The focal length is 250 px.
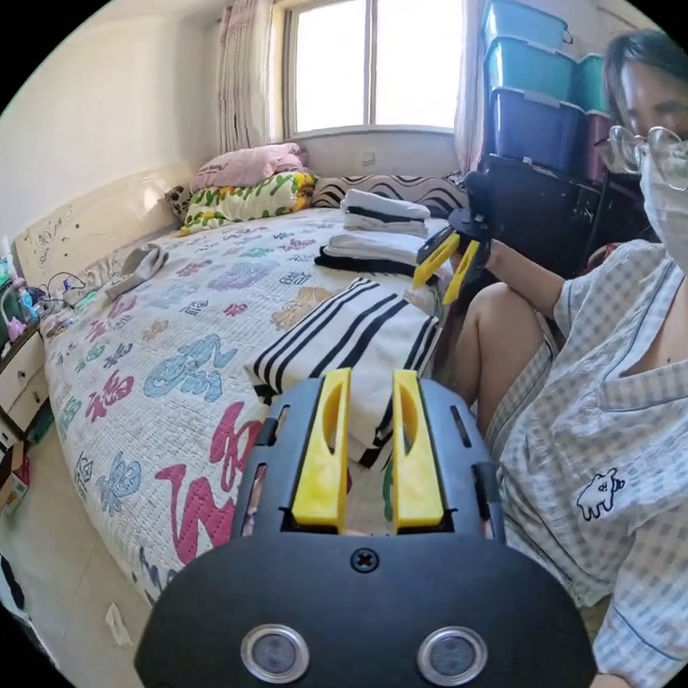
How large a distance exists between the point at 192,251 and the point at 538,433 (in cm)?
125.7

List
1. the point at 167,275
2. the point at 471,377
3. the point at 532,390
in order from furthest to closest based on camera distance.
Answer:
1. the point at 167,275
2. the point at 471,377
3. the point at 532,390

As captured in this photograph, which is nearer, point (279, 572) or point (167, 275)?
point (279, 572)

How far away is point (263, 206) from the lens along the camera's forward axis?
1355mm

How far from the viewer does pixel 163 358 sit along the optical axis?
0.378m

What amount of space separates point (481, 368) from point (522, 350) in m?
0.100

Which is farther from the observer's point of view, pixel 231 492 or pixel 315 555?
pixel 231 492

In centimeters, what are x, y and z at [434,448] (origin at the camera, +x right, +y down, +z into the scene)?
(3.0, 3.4, 7.4)

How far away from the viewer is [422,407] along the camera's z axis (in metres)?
0.091

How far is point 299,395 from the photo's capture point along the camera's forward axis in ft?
0.332

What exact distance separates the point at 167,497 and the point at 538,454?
0.448 meters

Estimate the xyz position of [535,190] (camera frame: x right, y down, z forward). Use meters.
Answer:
(0.764, -0.666, 0.725)

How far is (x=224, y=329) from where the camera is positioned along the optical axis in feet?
1.384

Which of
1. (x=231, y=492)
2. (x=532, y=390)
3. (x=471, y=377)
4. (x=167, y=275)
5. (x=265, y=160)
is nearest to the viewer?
(x=231, y=492)

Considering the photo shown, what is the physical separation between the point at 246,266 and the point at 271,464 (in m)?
0.686

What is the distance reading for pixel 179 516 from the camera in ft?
0.533

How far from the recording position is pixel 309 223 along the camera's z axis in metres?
1.009

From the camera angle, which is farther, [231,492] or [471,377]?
[471,377]

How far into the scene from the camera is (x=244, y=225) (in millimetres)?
1227

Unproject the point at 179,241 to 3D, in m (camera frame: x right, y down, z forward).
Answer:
(-0.957, -0.596, 1.214)

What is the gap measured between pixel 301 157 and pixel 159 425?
1954mm

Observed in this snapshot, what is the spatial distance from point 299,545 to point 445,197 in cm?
150.6

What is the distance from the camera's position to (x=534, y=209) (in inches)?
30.33
